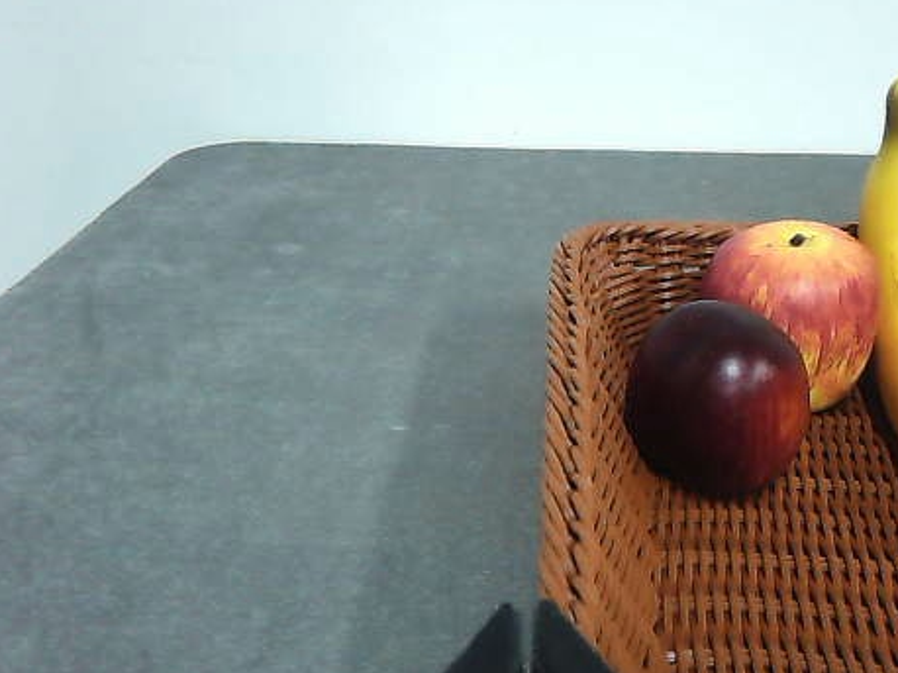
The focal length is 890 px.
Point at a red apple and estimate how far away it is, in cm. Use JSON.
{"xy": [798, 271], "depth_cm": 33.2}
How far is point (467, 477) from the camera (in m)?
0.343
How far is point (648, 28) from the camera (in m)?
0.650
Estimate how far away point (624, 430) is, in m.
0.323
